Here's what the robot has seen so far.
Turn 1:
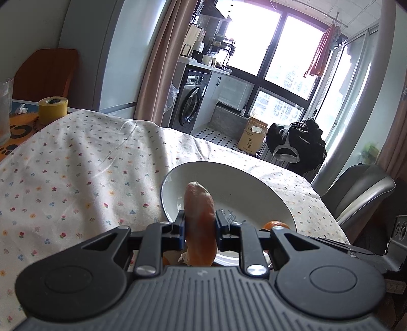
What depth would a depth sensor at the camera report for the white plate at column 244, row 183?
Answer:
around 0.3 meters
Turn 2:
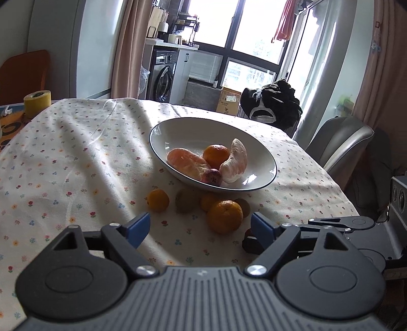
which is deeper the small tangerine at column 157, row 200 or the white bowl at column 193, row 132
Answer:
the white bowl
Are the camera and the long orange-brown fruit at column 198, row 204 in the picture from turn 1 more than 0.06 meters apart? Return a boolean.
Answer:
true
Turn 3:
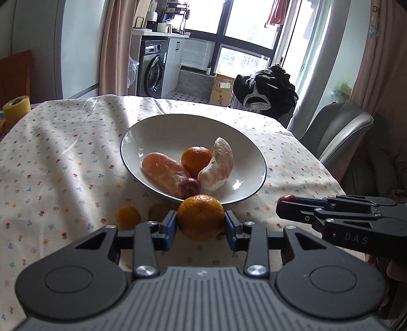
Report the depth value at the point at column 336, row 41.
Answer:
around 0.8 meters
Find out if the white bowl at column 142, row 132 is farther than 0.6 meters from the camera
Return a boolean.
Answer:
false
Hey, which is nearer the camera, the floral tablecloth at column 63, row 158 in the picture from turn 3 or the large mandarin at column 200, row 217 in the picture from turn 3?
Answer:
the large mandarin
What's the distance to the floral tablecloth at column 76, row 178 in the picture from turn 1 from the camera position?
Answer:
around 0.2 meters
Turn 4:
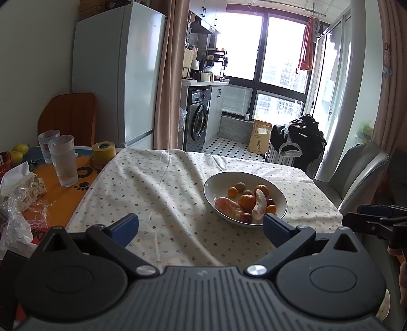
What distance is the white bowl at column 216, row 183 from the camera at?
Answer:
around 0.5 meters
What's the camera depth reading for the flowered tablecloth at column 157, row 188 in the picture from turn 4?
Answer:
around 0.5 meters
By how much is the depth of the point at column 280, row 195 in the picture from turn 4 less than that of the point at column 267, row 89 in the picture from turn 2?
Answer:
0.7 meters
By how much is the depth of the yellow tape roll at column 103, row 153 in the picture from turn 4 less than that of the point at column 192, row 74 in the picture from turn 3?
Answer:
2.0 meters
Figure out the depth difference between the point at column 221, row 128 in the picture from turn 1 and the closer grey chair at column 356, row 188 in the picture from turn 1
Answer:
around 2.0 meters
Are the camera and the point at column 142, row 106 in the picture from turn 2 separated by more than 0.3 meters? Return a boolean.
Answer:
true
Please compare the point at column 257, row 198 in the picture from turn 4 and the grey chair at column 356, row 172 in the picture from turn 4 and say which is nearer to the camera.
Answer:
the point at column 257, row 198 in the picture from turn 4
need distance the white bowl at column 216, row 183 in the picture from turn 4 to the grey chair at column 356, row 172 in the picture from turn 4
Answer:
around 1.1 meters
